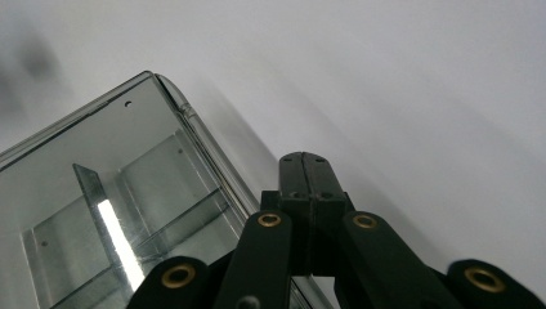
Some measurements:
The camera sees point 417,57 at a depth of 17 cm.
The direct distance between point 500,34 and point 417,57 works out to 5 cm.
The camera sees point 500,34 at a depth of 17 cm.
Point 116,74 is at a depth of 21 cm.
